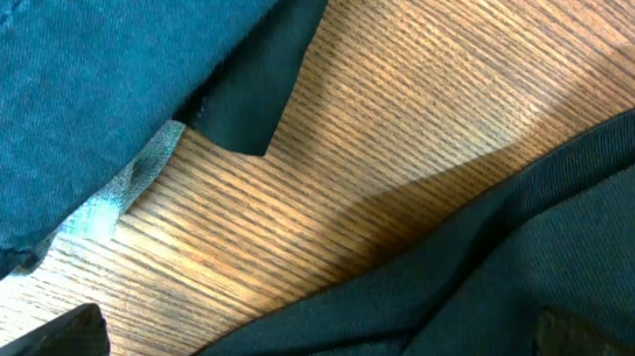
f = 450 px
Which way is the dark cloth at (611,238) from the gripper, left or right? right
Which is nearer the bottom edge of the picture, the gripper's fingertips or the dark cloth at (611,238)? the gripper's fingertips
